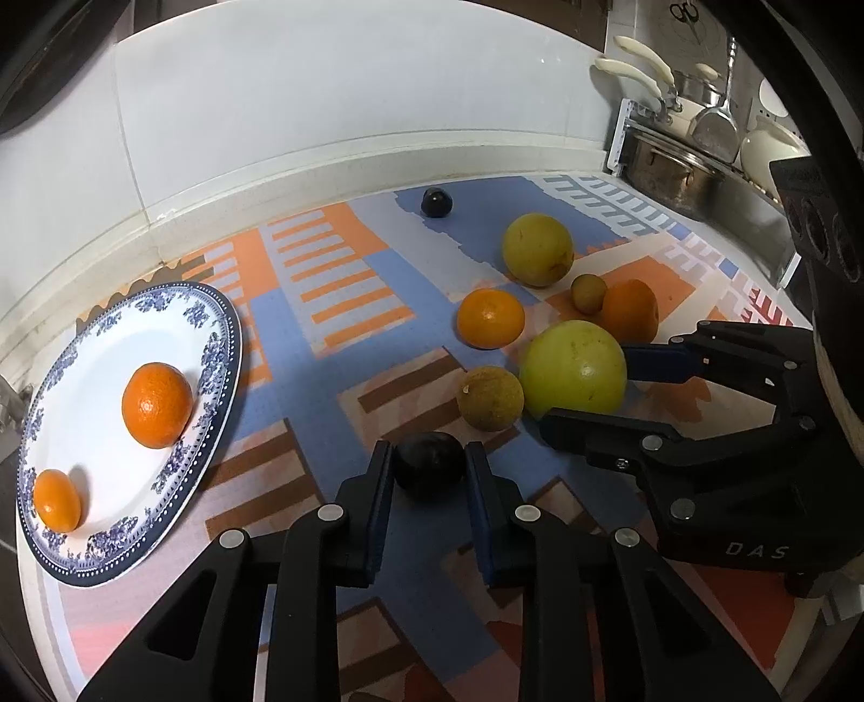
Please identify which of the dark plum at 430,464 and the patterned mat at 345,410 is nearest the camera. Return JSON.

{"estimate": "dark plum"}

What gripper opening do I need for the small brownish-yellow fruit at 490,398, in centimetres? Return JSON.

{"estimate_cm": 2.8}

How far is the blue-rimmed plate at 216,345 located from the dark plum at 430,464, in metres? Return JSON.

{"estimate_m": 0.133}

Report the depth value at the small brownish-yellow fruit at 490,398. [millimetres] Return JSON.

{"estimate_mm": 129}

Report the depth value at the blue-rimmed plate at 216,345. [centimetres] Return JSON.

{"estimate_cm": 15.5}

